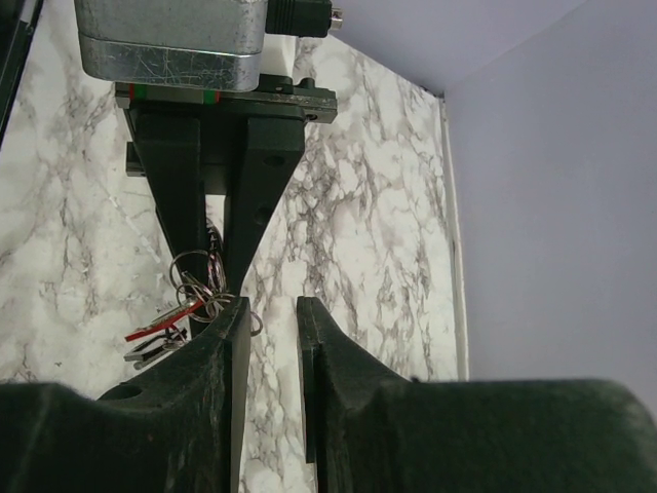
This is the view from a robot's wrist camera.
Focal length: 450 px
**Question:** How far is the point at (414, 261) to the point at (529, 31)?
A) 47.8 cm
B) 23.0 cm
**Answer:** A) 47.8 cm

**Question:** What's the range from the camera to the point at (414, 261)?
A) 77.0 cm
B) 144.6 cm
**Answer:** A) 77.0 cm

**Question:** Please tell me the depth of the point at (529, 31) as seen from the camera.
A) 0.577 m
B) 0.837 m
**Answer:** B) 0.837 m

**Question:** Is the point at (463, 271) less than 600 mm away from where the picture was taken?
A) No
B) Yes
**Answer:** A) No

